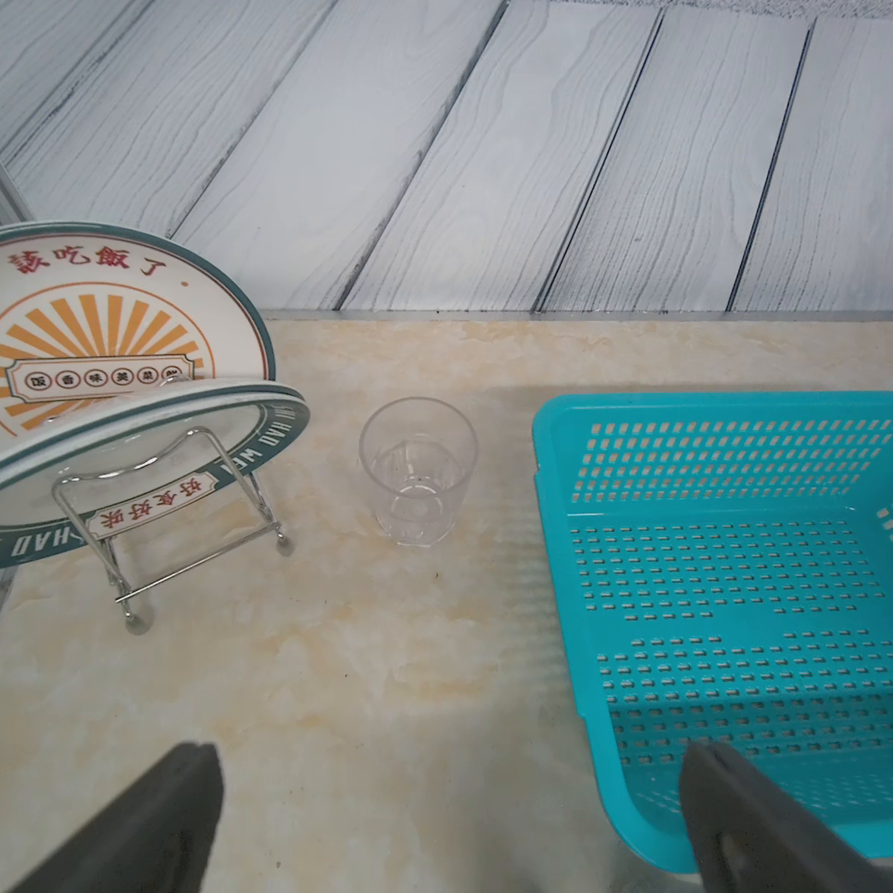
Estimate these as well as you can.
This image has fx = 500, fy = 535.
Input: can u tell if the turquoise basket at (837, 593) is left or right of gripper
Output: Right
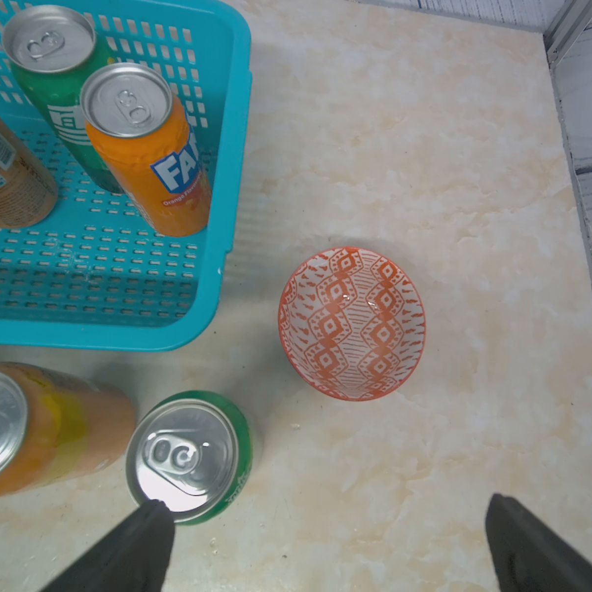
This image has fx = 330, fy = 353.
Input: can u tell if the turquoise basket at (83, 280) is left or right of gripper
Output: Left
